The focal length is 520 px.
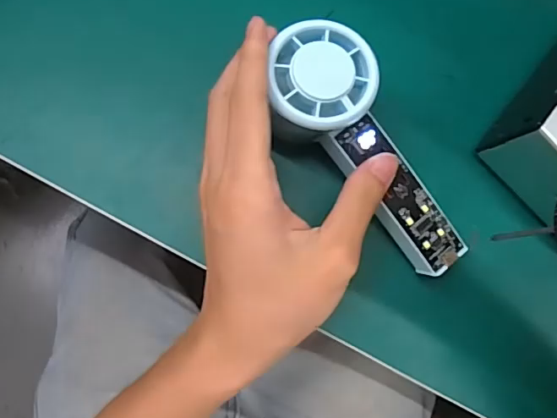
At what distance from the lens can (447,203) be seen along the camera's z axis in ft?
1.029

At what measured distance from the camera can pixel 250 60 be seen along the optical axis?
0.765 feet

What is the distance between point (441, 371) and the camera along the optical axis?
302mm

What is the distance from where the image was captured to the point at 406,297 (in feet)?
1.003

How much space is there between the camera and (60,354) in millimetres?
514

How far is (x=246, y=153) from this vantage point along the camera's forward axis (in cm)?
22.7

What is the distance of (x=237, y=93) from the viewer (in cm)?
23.5

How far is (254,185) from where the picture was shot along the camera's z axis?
0.738 ft
